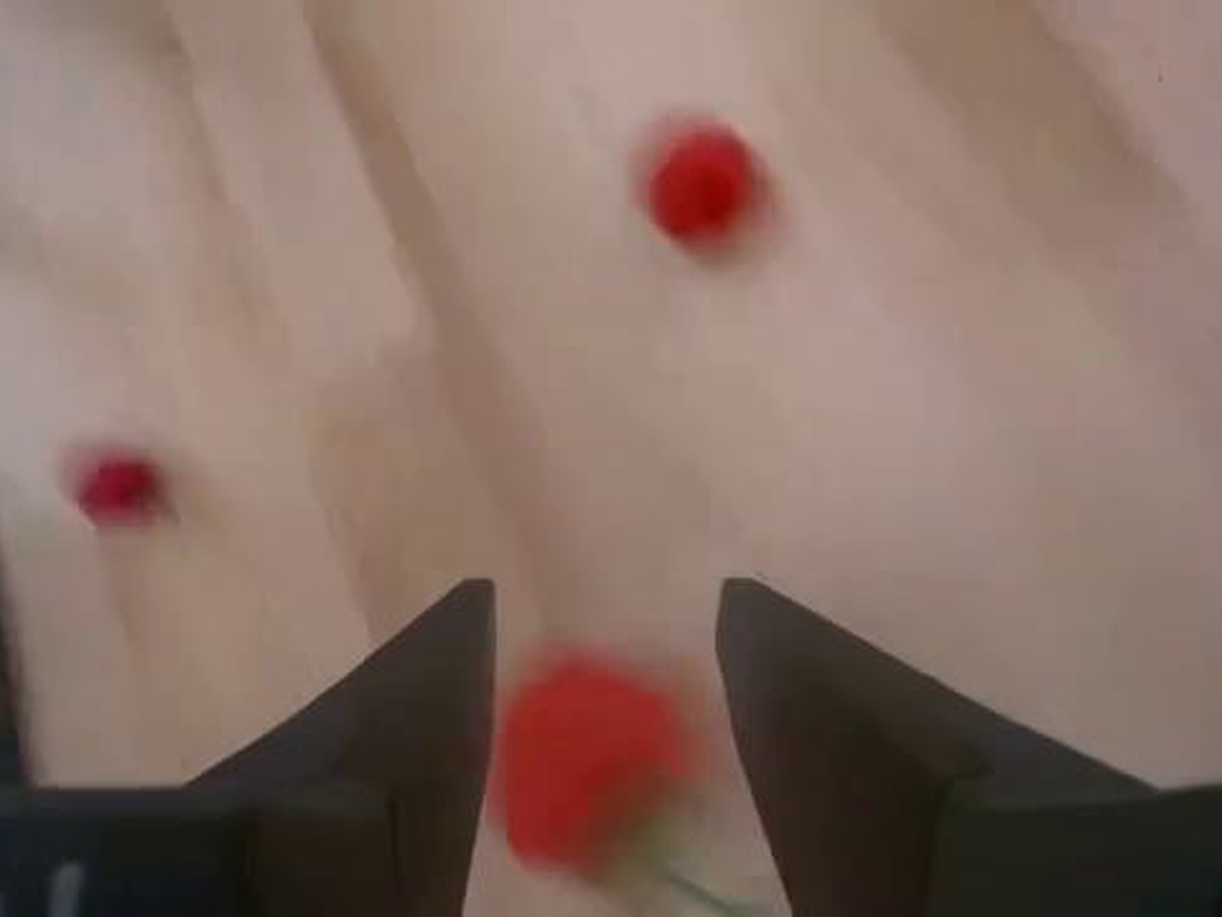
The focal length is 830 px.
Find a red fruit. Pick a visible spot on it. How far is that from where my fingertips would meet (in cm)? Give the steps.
Where the fingertips would meet: pixel (621, 605), depth: about 10.9 cm
Red fruit: pixel (594, 737), depth: about 17.5 cm
Ahead = object depth - fingertip depth = 17.5 - 10.9 = 6.6 cm
Right of the fingertips: about 0.1 cm
Down from the fingertips: about 3.9 cm
Total distance = sqrt(ahead^2 + right^2 + down^2) = sqrt(6.6^2 + 0.1^2 + 3.9^2) = 7.7 cm
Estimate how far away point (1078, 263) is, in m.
0.143
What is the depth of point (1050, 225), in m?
0.146
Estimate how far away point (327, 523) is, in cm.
21.9
